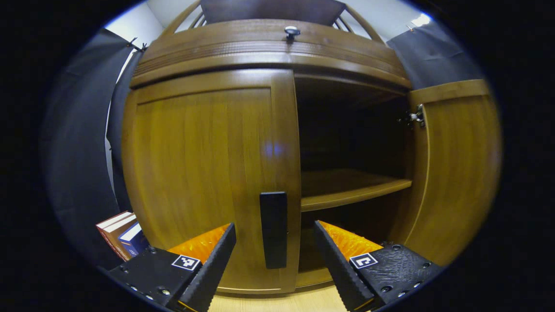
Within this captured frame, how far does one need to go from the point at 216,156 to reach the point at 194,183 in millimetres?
51

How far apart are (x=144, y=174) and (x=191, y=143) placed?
0.099 meters

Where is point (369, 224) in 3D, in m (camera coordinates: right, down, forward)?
(0.285, 0.241, 0.376)

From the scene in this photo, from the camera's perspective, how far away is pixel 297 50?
17.3cm

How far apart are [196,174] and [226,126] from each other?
0.254ft

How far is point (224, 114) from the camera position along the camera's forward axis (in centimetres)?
17.3

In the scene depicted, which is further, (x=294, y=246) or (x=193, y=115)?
(x=294, y=246)

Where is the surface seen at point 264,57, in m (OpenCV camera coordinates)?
(-0.017, -0.149, 0.167)

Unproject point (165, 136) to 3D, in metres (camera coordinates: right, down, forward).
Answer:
(-0.147, -0.030, 0.164)

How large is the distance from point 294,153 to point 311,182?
0.163 m

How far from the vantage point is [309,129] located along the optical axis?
49.8 cm

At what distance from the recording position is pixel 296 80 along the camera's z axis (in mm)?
201

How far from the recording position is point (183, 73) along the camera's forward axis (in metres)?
0.155

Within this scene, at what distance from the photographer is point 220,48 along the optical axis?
0.525ft

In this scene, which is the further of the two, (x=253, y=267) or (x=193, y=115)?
(x=253, y=267)

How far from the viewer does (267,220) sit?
0.551 feet

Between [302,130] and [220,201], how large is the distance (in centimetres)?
38.5

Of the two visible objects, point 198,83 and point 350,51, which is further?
point 350,51

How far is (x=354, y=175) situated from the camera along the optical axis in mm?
351

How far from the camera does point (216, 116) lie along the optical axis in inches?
6.76

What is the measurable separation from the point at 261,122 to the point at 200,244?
0.517 feet
